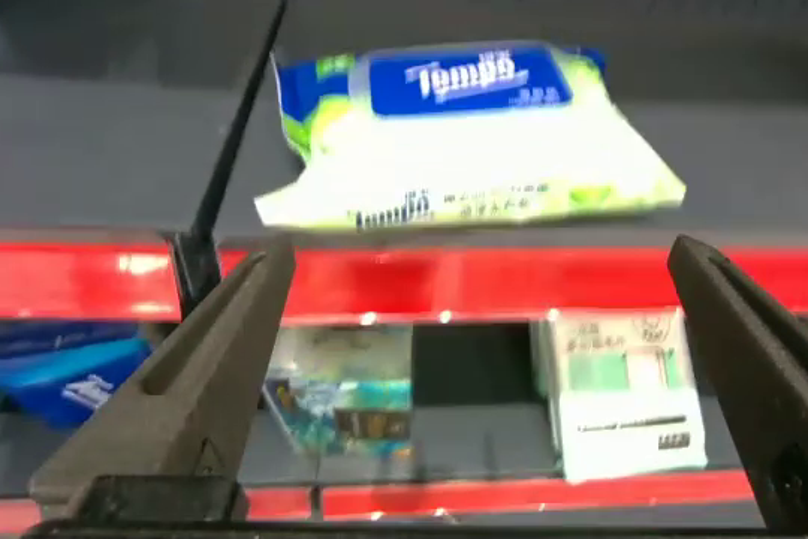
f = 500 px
When the blue tissue box at (59, 364) and the wipes pack at (448, 134) are compared by distance to the camera, the closer is the wipes pack.
From one end to the other, the wipes pack at (448, 134) is roughly 16.9 cm.
